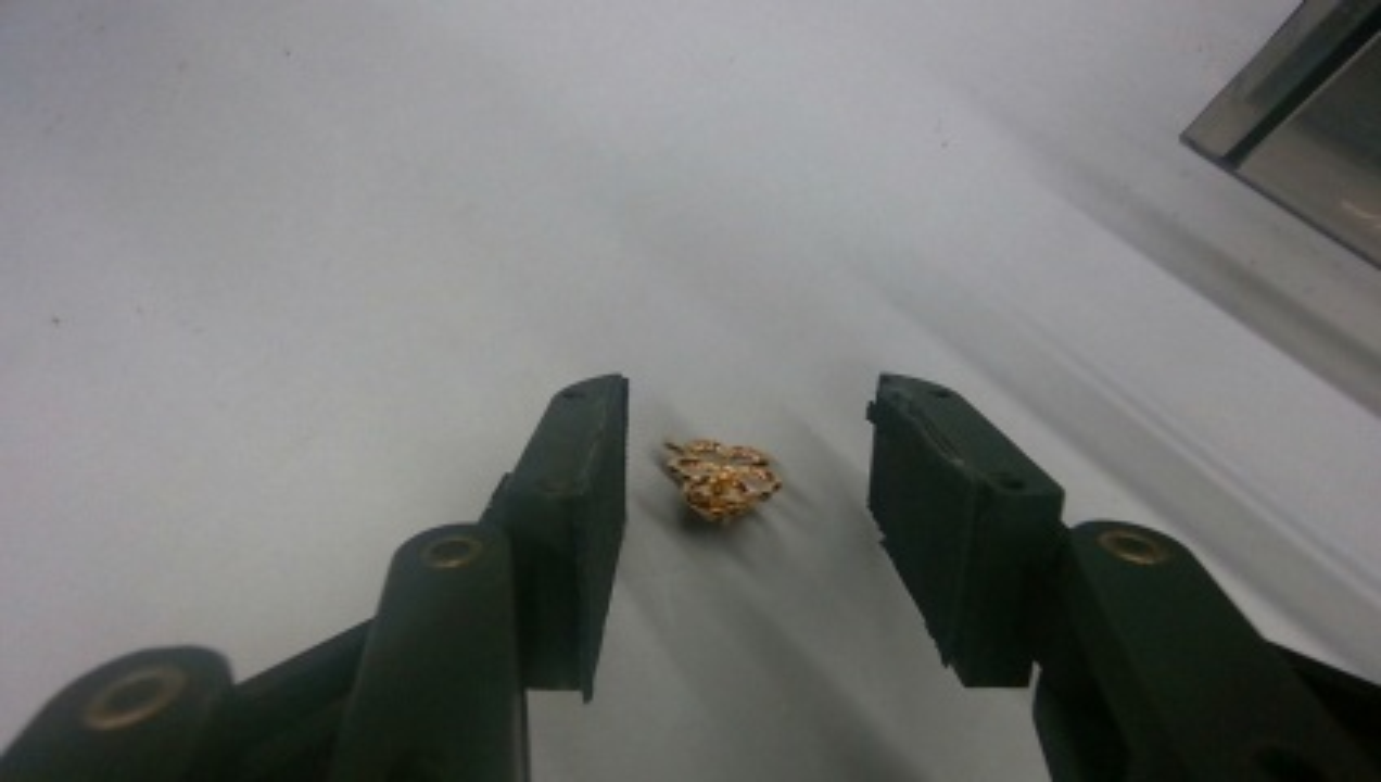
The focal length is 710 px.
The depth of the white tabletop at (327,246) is 13.5 centimeters.
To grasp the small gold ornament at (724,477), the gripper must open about 1.6 centimeters.
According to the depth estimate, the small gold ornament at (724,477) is 10.9 centimeters from the camera.
